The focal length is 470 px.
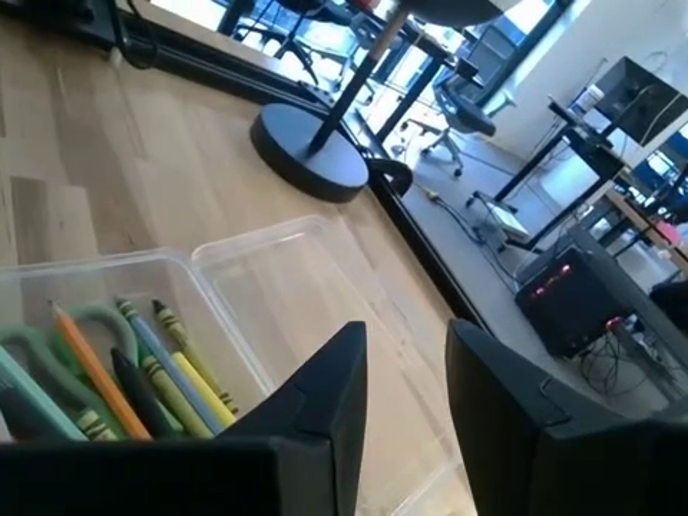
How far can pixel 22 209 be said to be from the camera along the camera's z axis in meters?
0.293

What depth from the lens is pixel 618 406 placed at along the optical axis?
258.8 centimetres

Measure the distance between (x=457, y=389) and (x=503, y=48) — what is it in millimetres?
4954

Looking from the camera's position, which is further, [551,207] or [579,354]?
[551,207]

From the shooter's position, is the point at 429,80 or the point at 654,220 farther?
the point at 429,80

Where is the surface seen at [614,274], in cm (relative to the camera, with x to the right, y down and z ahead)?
(153.0, 9.4, 256.5)

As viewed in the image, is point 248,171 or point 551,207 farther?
point 551,207

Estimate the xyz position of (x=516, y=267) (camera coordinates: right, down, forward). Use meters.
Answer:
(1.272, 0.069, 3.372)

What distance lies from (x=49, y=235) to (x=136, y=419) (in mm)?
140

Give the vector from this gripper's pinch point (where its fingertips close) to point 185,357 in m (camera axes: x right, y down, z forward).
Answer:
(-0.108, 0.040, 0.168)

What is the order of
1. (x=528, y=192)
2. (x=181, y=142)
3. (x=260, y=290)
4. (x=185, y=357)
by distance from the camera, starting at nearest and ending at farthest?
1. (x=185, y=357)
2. (x=260, y=290)
3. (x=181, y=142)
4. (x=528, y=192)

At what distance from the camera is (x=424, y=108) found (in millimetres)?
3903

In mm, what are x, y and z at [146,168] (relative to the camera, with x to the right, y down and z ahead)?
(-164, -75, 391)

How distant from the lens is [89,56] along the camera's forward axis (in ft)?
1.493

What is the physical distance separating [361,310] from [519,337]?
245.1cm

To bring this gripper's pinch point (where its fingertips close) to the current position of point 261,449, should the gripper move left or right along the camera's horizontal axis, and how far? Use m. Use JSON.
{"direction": "left", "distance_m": 0.020}

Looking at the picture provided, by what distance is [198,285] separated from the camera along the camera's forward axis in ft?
0.987

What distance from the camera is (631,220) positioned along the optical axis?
118.87 inches

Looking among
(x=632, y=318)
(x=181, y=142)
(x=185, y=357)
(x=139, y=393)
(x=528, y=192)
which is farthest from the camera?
(x=528, y=192)

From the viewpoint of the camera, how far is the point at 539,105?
4.564 meters

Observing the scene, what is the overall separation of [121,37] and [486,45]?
14.890 ft

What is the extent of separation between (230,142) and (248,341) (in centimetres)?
25.7

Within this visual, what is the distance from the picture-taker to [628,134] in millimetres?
3208

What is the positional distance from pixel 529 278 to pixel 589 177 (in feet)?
4.216

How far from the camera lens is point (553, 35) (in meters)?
4.213

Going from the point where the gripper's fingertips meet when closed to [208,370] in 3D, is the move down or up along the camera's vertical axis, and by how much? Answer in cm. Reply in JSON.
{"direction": "down", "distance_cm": 4.9}

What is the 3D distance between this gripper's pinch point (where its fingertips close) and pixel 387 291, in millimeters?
370
